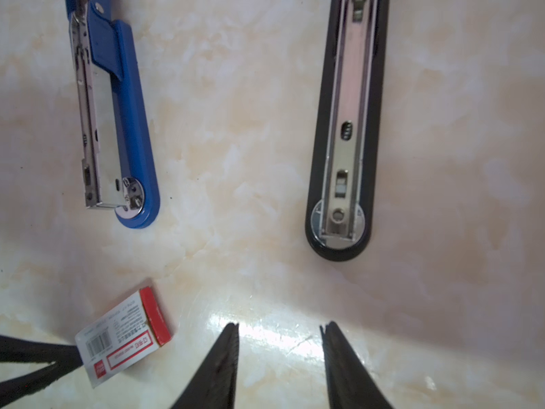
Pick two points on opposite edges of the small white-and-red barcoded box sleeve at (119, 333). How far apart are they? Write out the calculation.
True size: about 3.9 cm
Edge pixels: (107, 313), (136, 361)
Size in the image = sqrt((136 - 107)^2 + (361 - 313)^2) = 56 px
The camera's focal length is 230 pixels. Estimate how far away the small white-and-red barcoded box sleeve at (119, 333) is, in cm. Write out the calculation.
Distance from the camera = focal length * true size / size in the image = 230 * 3.9 / 56 = 16.0 cm
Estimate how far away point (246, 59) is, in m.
0.155
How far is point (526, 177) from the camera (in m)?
0.112
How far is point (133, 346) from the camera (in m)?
0.162
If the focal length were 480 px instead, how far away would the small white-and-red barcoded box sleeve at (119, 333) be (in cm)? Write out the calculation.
Distance from the camera = focal length * true size / size in the image = 480 * 3.9 / 56 = 33.4 cm
